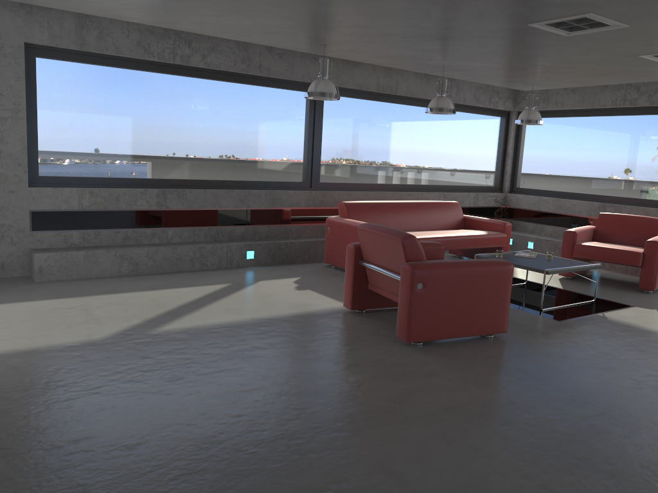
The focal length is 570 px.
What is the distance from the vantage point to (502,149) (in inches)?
413

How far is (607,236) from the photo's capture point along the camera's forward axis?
7.98m

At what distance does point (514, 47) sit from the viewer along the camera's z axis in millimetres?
5678

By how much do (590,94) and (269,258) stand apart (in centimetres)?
584

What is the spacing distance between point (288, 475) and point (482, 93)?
856 cm

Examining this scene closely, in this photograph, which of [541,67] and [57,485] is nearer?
[57,485]

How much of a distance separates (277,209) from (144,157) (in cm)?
190

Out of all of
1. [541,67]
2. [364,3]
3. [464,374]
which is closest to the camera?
[464,374]

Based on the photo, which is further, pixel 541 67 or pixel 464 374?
pixel 541 67

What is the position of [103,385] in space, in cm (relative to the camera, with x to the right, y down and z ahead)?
(-139, 86, 351)

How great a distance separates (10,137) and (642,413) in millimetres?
6168

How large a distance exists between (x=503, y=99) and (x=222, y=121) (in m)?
5.36

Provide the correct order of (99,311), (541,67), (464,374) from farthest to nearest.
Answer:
(541,67) > (99,311) > (464,374)

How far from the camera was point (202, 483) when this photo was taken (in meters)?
2.54

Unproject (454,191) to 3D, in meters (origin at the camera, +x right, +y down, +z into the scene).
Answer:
(2.19, -0.96, 9.91)

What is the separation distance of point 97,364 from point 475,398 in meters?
2.50

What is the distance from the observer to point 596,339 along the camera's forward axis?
5030mm

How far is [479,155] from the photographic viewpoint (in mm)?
10222

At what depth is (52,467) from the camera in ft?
8.51

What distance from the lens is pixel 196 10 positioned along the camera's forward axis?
489cm

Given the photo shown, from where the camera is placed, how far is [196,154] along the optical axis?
725 cm

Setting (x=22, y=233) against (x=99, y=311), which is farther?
(x=22, y=233)

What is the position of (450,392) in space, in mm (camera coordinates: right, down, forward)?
(788, 946, 3689)
